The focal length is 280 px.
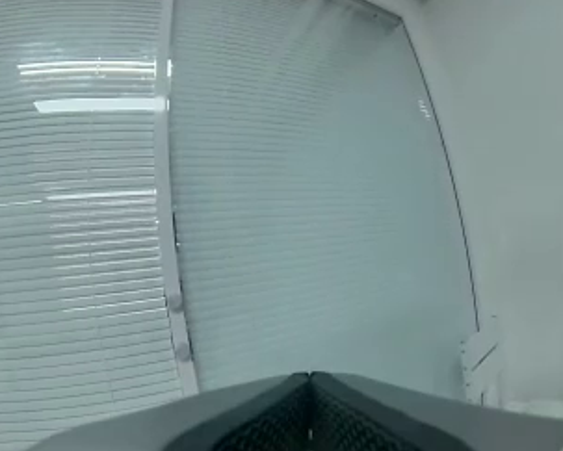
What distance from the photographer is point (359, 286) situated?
794mm

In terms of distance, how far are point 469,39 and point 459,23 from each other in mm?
129

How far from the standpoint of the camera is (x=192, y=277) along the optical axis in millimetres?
628

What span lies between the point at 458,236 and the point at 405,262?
1.186 ft

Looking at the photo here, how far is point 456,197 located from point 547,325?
2.234ft

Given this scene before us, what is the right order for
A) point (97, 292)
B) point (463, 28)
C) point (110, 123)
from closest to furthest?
point (97, 292), point (110, 123), point (463, 28)

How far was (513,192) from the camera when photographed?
37.78 inches

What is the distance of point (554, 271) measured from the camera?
80.0cm

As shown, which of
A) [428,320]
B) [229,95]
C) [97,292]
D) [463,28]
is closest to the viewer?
[97,292]

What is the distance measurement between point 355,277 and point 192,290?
0.46 m

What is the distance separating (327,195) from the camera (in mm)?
811

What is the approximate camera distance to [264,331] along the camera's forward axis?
66.5 centimetres

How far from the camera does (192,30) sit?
74.3 centimetres

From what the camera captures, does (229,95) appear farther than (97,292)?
Yes

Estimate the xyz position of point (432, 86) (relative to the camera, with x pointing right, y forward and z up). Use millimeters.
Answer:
(706, 1165, 688)

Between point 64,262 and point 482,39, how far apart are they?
5.918 ft

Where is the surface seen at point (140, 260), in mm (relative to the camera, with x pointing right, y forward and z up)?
(-309, 587, -74)

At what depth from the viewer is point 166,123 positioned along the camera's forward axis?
0.66 meters

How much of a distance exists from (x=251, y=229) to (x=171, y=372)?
1.256 ft

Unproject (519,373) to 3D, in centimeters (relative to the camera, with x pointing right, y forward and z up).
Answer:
(102.9, 87.1, -65.2)

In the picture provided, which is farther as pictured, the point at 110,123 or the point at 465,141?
the point at 465,141

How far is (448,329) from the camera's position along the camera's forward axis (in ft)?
3.01

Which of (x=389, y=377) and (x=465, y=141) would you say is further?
(x=465, y=141)
